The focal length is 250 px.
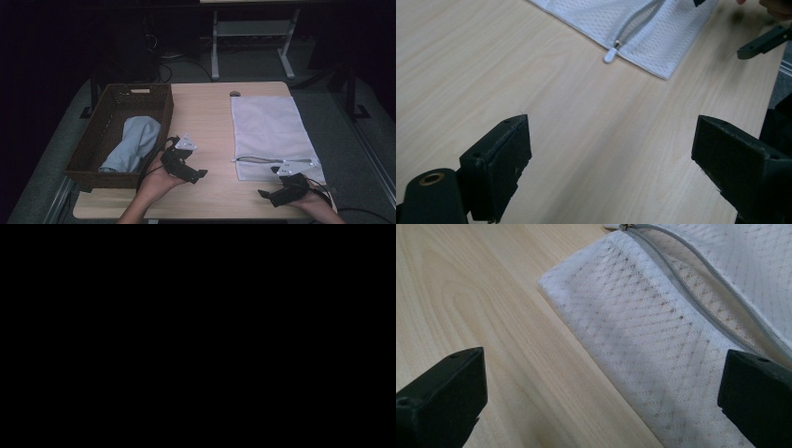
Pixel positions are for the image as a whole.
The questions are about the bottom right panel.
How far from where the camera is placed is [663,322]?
0.141m

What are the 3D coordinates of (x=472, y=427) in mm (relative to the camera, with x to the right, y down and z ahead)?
(-37, 28, 72)

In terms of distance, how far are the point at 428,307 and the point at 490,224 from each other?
0.081 metres

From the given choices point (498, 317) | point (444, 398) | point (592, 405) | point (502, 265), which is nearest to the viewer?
point (444, 398)

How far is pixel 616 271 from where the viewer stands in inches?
6.17

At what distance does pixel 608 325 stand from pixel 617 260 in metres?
0.046

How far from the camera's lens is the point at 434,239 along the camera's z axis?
17.5 centimetres

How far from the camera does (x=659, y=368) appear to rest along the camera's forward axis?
12.8 centimetres

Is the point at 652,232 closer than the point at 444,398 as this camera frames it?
No

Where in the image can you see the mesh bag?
(689, 342)

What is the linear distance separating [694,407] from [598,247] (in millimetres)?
112

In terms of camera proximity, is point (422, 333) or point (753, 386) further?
point (422, 333)

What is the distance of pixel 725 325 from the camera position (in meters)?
0.141

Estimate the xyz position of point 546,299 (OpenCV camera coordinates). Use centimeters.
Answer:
(-2.9, -2.2, 14.9)

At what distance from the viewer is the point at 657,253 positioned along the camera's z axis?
0.500ft

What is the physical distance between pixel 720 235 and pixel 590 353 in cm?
11.7

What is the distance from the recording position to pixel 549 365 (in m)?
0.128

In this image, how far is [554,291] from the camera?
0.488ft
